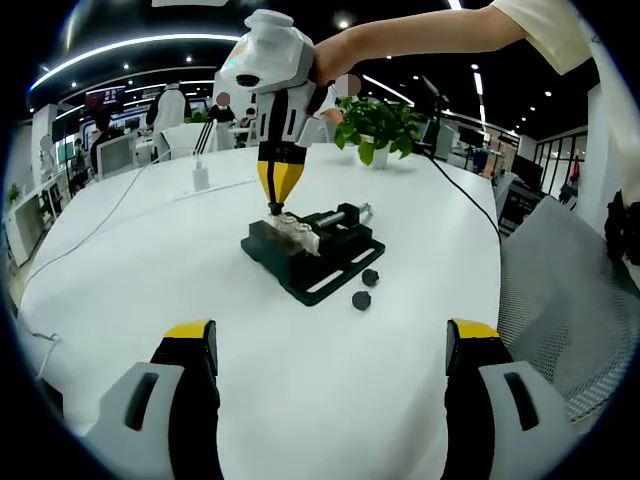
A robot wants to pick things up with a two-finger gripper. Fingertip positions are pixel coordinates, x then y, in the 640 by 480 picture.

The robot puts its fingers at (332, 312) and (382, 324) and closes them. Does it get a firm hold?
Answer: No

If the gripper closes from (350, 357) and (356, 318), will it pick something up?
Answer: No

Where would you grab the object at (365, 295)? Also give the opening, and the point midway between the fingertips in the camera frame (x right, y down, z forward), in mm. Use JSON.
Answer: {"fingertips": [[337, 293], [384, 311]], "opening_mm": 51, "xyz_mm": [33, 69, 198]}

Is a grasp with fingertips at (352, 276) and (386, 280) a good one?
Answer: Yes

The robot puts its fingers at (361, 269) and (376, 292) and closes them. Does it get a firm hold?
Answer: Yes

